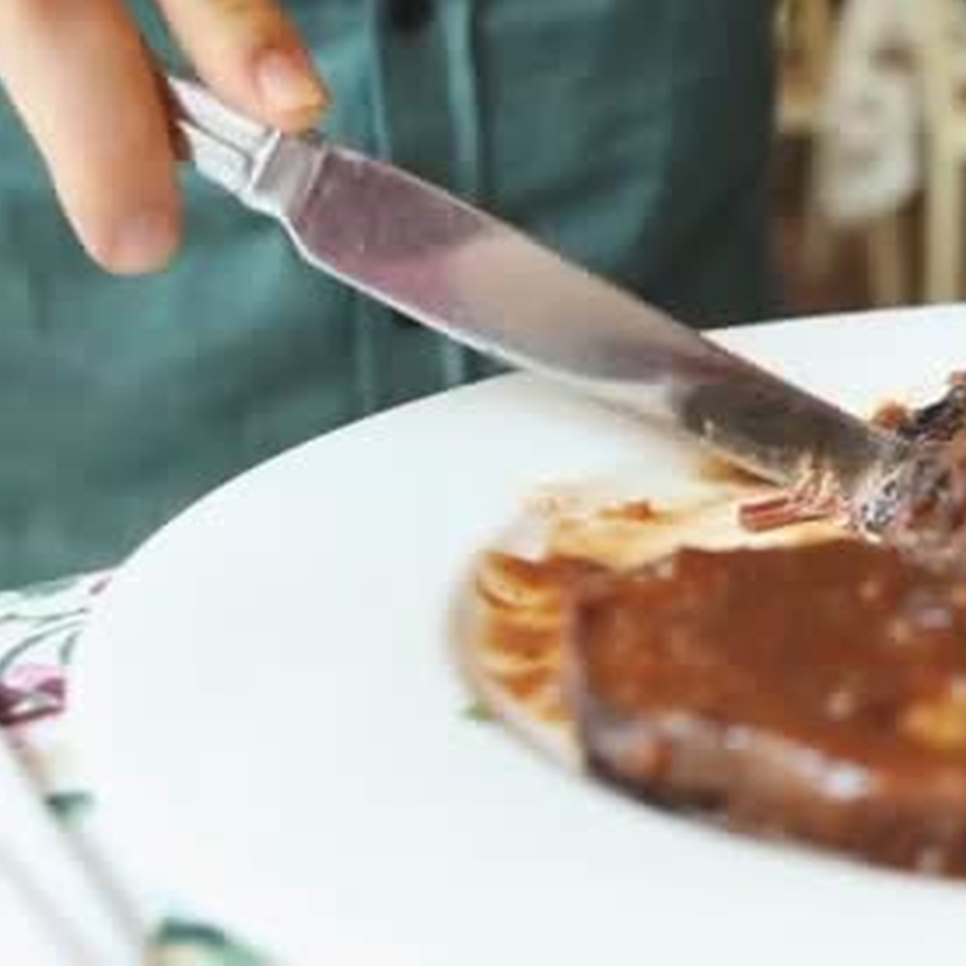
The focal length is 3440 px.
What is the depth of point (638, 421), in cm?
56.9
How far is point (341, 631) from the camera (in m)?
0.475
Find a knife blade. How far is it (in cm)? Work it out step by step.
Position in the image: (540, 306)
Edges: (176, 89), (883, 481)
Size in the image = √((883 - 176)² + (481 - 89)²) = 808 px
Actual size ≈ 12.7 cm
Depth = focal length · actual size / size in the image = 3440 · 12.7 / 808 = 54.1 cm
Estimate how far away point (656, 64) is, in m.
0.721
